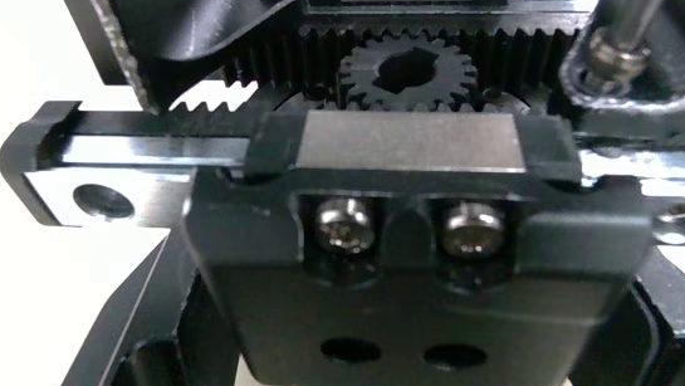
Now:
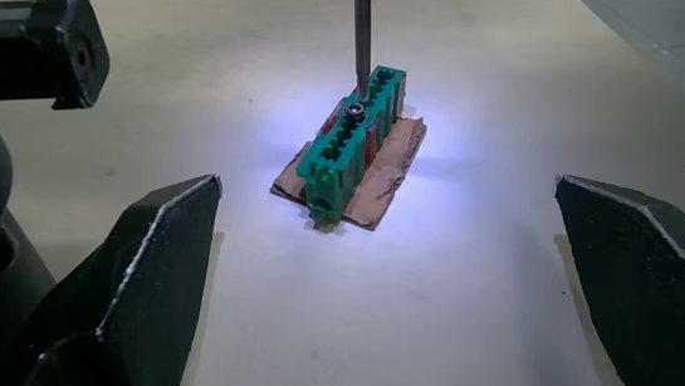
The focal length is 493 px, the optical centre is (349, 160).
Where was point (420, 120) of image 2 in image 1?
out of view
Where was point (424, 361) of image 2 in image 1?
out of view
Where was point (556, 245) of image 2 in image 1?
out of view
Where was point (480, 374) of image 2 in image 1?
out of view
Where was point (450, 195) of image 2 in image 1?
out of view
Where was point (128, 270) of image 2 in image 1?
on the gripper
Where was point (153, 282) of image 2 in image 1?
on the gripper
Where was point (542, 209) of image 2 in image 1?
out of view
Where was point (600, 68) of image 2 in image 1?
out of view
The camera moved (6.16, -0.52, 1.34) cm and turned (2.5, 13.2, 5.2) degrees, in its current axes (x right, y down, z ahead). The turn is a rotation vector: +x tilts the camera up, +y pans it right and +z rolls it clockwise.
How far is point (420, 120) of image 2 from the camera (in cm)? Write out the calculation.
Match in image 1: out of view, so can't triangulate
Depth by eye ≈ 14.0 cm
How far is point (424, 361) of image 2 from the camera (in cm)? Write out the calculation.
Match in image 1: out of view, so can't triangulate
Depth by eye ≈ 9.0 cm
